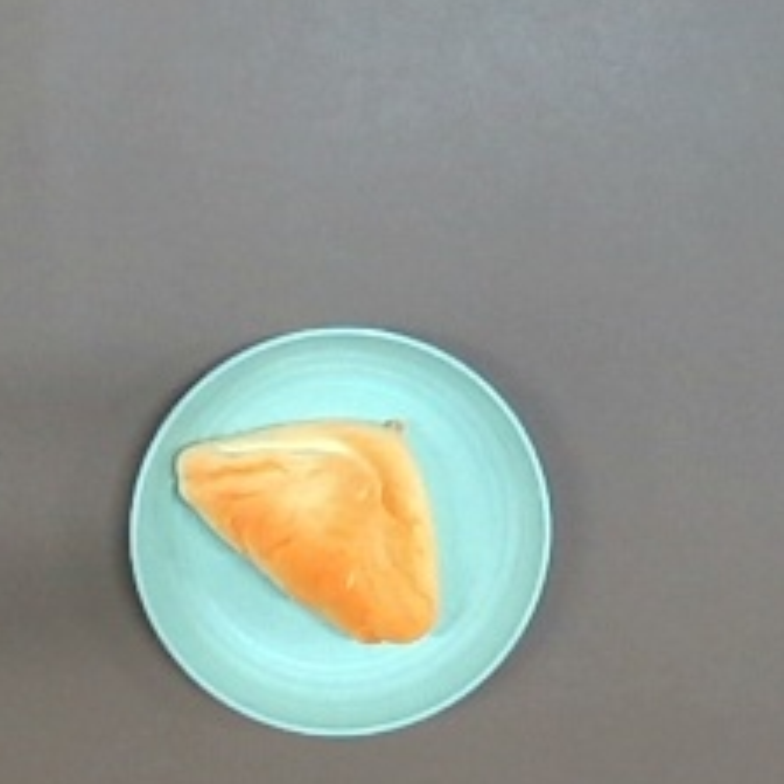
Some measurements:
Looking at the green plate at <288, 670> and the triangular pastry at <320, 502>, which would measure shorter in length if you took a ruler to it? Answer in JSON.
=> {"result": "triangular pastry"}
From the triangular pastry at <320, 502>, which vertical direction in the image leads to the green plate at <288, 670>? Say up or down. Answer in JSON.
=> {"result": "down"}
